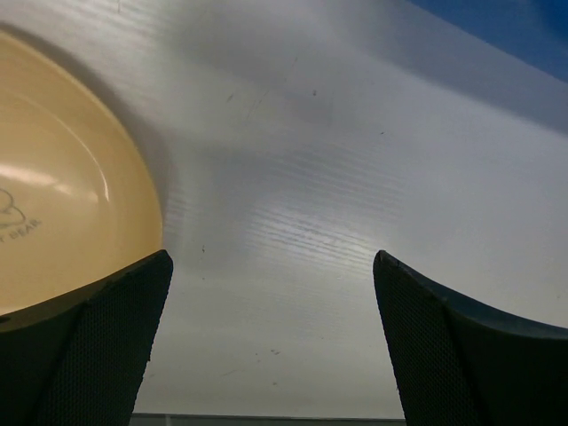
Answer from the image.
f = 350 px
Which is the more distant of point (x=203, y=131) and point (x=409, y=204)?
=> point (x=409, y=204)
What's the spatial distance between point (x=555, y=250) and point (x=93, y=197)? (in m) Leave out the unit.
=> 0.391
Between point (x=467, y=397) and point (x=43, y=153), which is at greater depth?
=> point (x=43, y=153)
